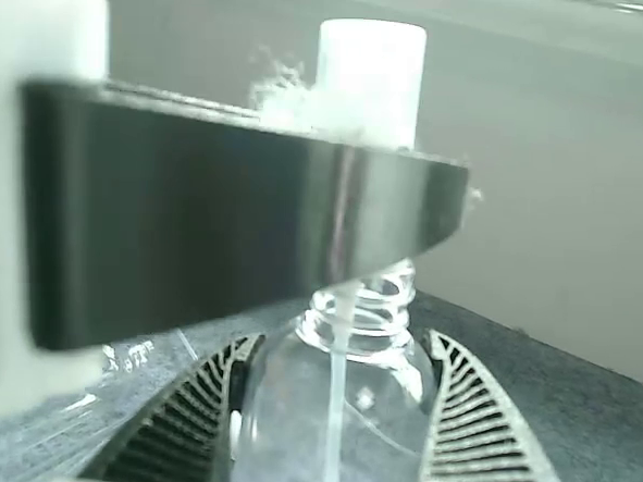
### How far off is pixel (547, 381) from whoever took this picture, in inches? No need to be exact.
16

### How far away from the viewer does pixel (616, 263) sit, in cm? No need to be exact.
41

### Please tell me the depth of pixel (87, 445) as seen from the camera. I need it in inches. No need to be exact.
10

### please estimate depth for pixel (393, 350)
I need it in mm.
108

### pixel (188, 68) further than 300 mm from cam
Yep.

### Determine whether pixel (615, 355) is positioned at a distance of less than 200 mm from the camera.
Nope.

